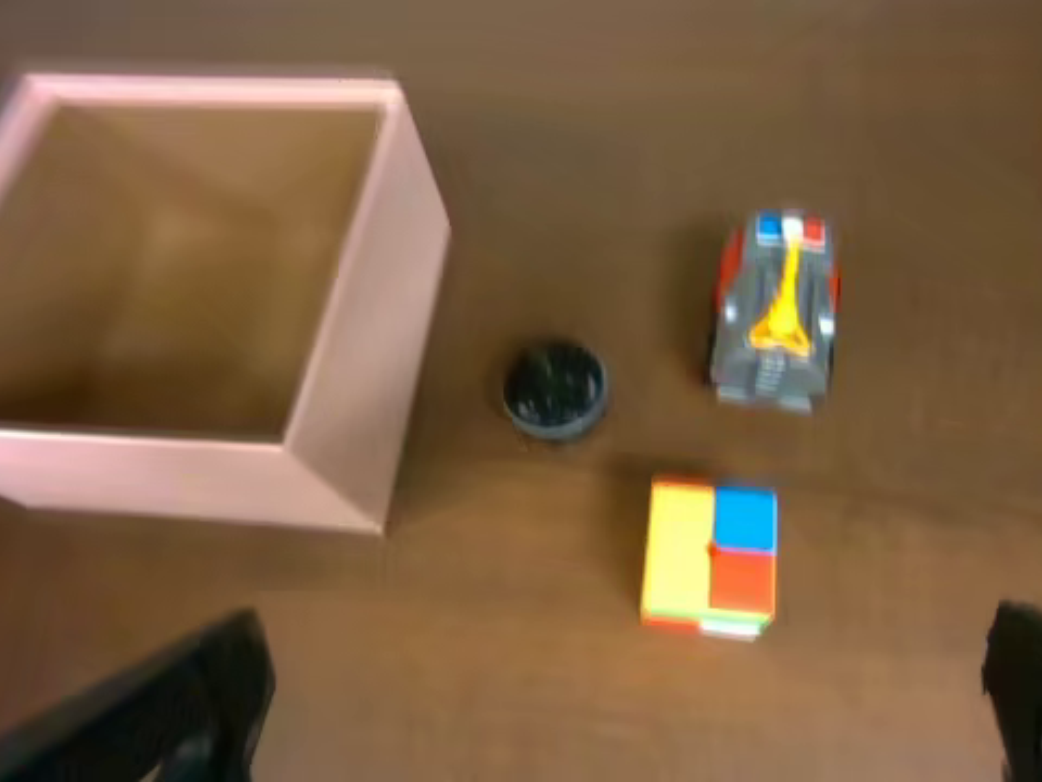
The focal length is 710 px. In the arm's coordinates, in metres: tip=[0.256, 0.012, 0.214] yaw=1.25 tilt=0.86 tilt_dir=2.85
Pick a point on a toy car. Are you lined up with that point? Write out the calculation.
Toy car: pixel (778, 279)
Where the gripper would land if it went straight down: (627, 693)
Gap right in the image ≈ 0.065 m
Gap up in the image ≈ 0.160 m
Image right, in the arm's axes = (cos(yaw), sin(yaw)) = (cos(1.25), sin(1.25)) = (0.315, 0.949)
Image up, in the arm's axes = (-sin(yaw), cos(yaw)) = (-0.949, 0.315)
Move = gap right · image right + gap up · image up = 0.065 · (0.315, 0.949) + 0.160 · (-0.949, 0.315) = (-0.131, 0.112) m
New position = tip + move = (0.256, 0.012) + (-0.131, 0.112) = (0.125, 0.124) m
Length of the move = √((-0.131)² + 0.112²) = 0.172 m
Lined up (within 0.02 m)? 0.172 ≥ 0.02, so no
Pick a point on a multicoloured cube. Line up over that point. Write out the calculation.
Multicoloured cube: pixel (710, 544)
Where the gripper would land if it went straight down: (627, 693)
Gap right in the image ≈ 0.033 m
Gap up in the image ≈ 0.053 m
Image right, in the arm's axes = (cos(yaw), sin(yaw)) = (cos(1.25), sin(1.25)) = (0.315, 0.949)
Image up, in the arm's axes = (-sin(yaw), cos(yaw)) = (-0.949, 0.315)
Move = gap right · image right + gap up · image up = 0.033 · (0.315, 0.949) + 0.053 · (-0.949, 0.315) = (-0.040, 0.048) m
New position = tip + move = (0.256, 0.012) + (-0.040, 0.048) = (0.216, 0.060) m
Length of the move = √((-0.040)² + 0.048²) = 0.062 m
Already lined up (within 0.02 m)? 0.062 ≥ 0.02, so no
